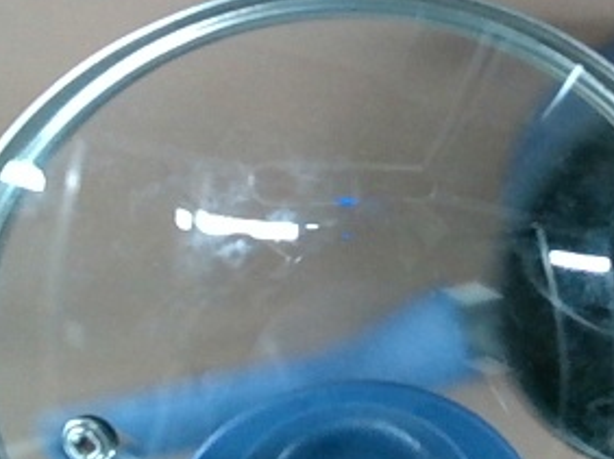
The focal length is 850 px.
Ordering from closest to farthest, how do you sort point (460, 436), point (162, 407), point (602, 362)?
point (460, 436) → point (602, 362) → point (162, 407)

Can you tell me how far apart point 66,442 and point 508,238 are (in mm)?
150

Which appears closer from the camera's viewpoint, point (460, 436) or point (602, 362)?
point (460, 436)

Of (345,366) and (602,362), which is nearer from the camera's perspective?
(602,362)

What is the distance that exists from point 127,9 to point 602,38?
0.193 metres

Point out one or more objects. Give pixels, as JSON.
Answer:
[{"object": "glass lid", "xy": [281, 214]}]

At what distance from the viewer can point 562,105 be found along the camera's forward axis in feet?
0.619

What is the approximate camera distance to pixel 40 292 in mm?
270

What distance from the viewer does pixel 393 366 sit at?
0.285m

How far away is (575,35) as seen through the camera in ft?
1.074

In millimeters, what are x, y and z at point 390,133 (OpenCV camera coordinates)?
(31, -35, 310)

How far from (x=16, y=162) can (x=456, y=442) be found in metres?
0.106

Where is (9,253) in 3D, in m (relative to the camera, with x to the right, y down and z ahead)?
(-0.062, 0.005, 0.188)

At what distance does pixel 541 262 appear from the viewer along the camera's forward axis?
238 mm

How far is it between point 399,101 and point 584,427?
0.142 metres

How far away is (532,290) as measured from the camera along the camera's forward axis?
0.807 feet

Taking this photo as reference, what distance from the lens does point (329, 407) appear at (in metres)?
0.145

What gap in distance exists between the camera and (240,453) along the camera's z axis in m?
0.144
